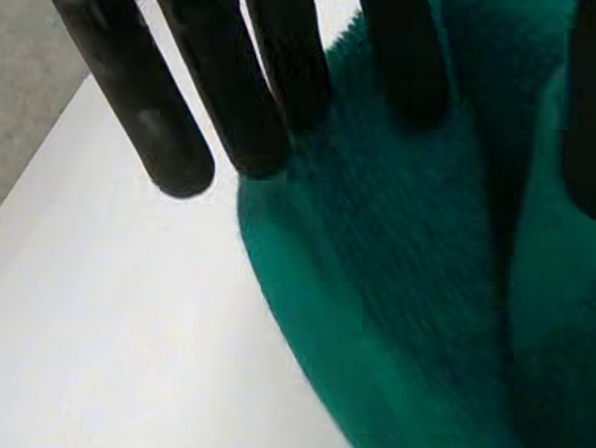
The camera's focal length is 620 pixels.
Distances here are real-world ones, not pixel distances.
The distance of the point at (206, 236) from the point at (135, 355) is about 6 cm.
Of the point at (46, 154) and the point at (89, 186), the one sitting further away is the point at (46, 154).
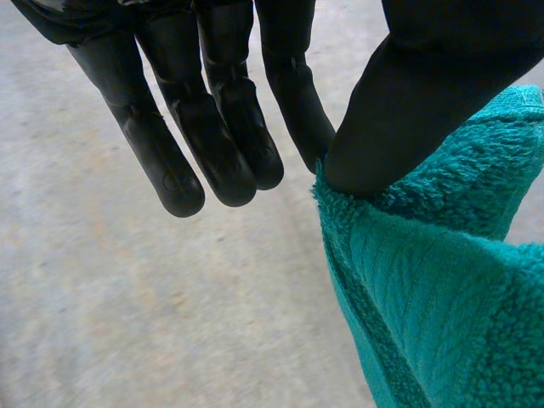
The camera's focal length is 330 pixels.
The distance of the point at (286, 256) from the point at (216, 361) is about 24 cm.
